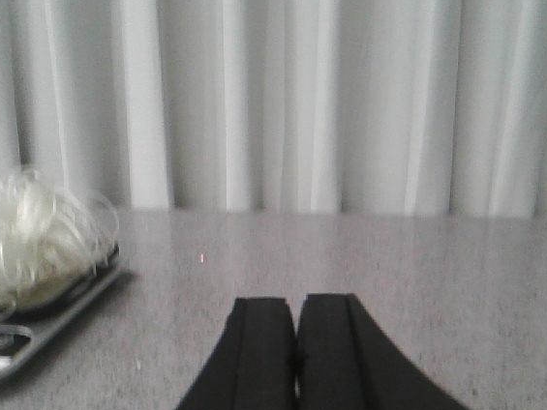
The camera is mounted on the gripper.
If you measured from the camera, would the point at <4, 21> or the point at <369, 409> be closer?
The point at <369, 409>.

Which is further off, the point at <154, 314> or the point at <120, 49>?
The point at <120, 49>.

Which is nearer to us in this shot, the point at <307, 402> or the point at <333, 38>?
The point at <307, 402>.

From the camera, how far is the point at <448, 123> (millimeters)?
About 687 millimeters.

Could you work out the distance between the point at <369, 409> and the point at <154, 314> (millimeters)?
About 358 millimeters.

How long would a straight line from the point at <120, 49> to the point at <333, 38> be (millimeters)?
About 315 millimeters.

